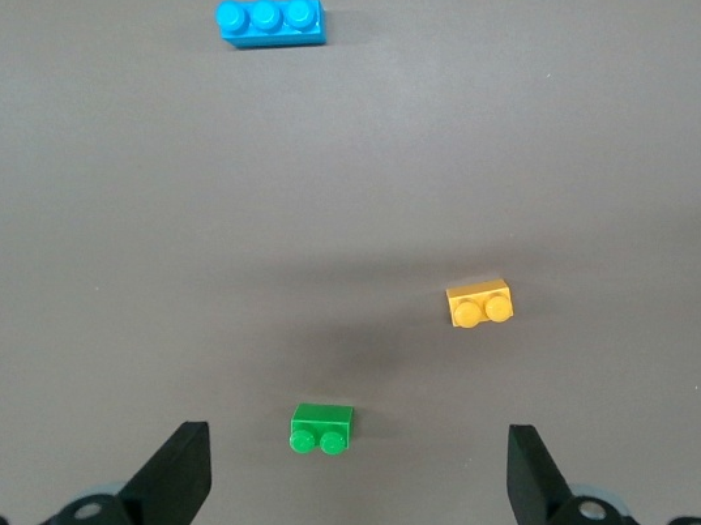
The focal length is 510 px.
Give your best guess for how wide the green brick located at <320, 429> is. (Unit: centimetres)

6.6 cm.

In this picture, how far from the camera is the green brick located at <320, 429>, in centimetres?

54.0 cm.

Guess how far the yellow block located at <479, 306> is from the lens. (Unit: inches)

20.0 in.

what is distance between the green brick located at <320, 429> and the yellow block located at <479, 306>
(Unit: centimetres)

21.5 cm.

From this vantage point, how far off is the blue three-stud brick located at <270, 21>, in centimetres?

46.2 cm.

